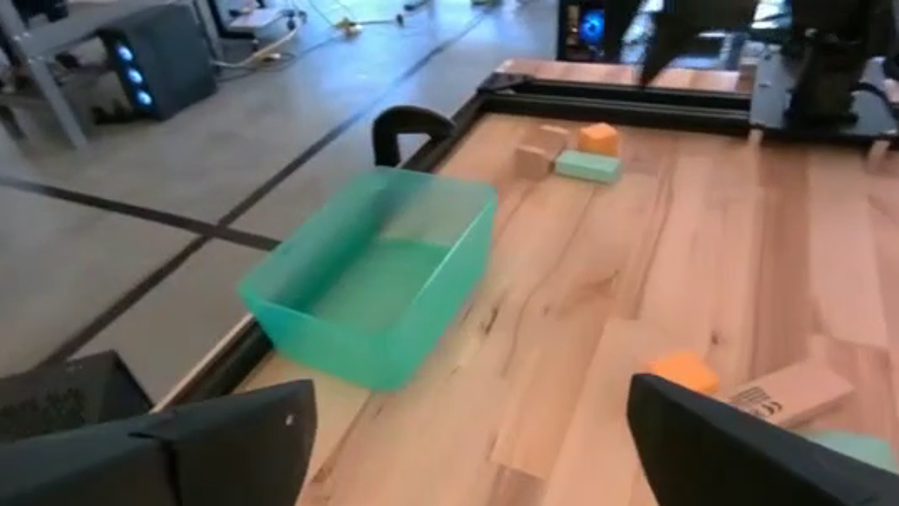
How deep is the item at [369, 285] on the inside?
6.5 cm.
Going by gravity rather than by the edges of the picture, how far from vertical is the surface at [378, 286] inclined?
89 deg.
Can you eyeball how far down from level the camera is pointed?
37 deg.
